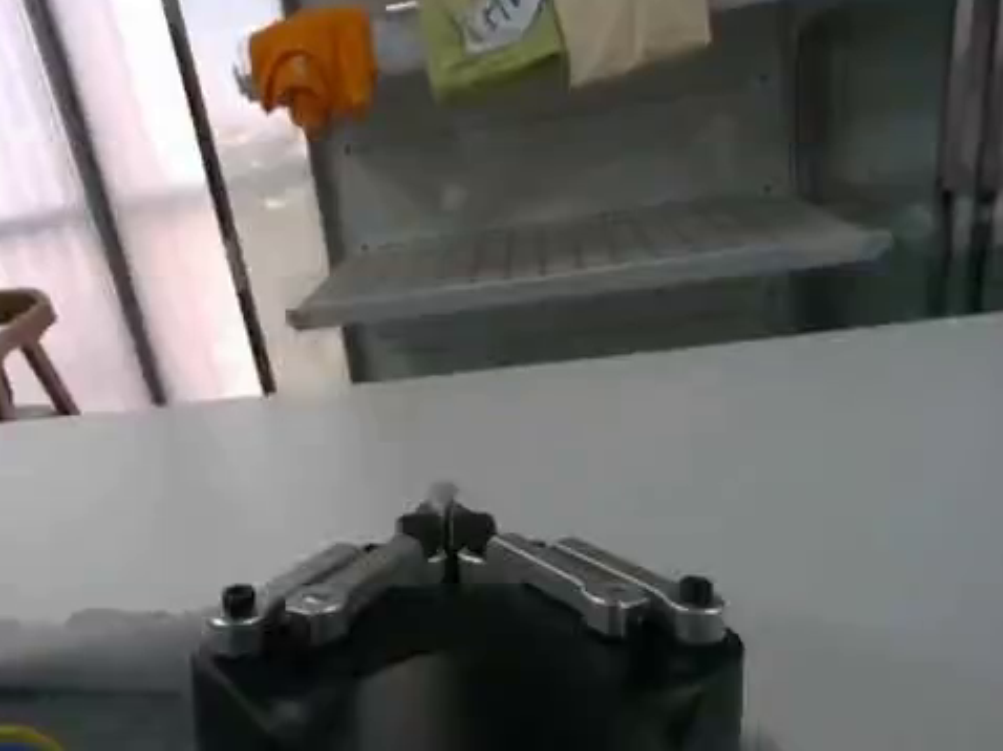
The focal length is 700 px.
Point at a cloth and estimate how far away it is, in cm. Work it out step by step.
Location: (315, 66)
Endpoints: (255, 80), (375, 61)
Apparent size = √((375 − 255)² + (80 − 61)²) = 121 px
Real size ≈ 18.3 cm
Depth = focal length × real size / apparent size = 700 × 18.3 / 121 = 105.9 cm
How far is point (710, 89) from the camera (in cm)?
125.6
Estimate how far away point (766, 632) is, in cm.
25.9
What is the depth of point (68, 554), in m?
0.40
